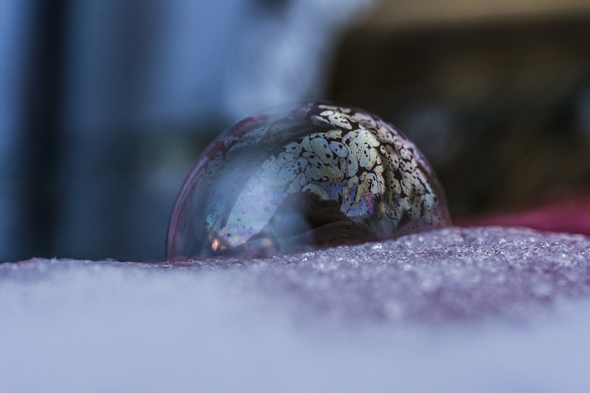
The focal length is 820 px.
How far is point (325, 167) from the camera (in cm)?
12.8
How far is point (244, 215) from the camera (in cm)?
12.7
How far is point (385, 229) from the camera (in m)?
0.129
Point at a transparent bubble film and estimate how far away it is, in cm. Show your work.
Location: (303, 185)
Edge pixels: (176, 204), (431, 168)
Apparent size = sqrt((431 - 176)^2 + (204 - 168)^2) = 258 px
Physical size ≈ 4.1 cm
Depth = focal length * physical size / apparent size = 820 * 4.1 / 258 = 13.0 cm
